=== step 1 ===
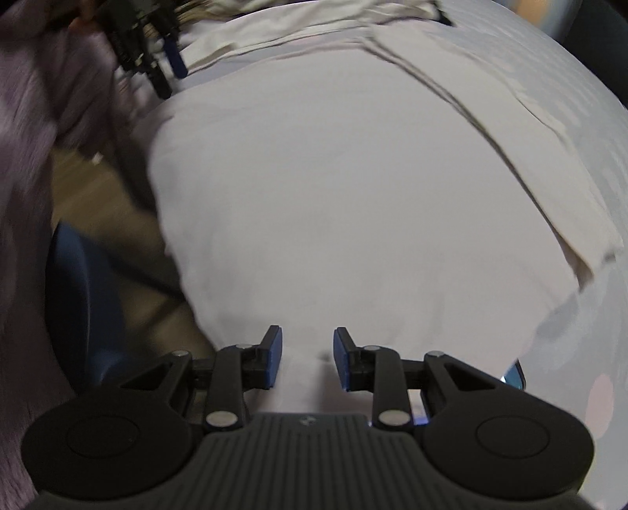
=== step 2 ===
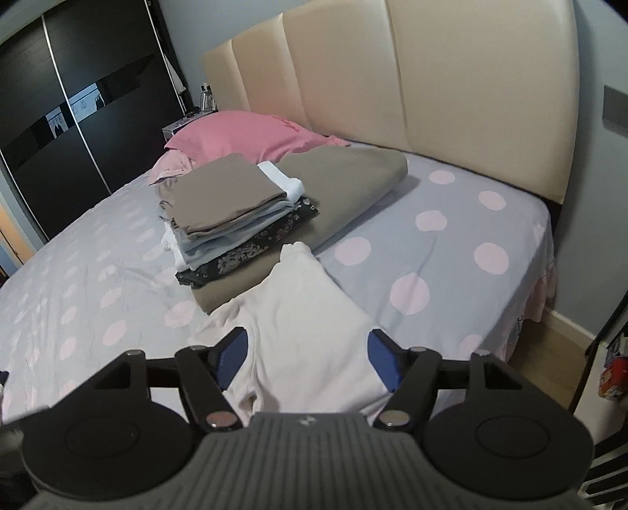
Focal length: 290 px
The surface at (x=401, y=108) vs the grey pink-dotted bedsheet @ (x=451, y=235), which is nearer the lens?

the grey pink-dotted bedsheet @ (x=451, y=235)

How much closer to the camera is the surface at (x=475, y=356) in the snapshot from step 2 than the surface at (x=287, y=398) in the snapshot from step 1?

8.0 centimetres

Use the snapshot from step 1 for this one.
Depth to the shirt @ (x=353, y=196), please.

22.5 centimetres

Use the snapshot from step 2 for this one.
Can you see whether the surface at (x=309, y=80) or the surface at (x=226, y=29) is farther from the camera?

the surface at (x=226, y=29)

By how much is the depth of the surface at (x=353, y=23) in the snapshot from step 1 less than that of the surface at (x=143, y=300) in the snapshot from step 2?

21.0 centimetres

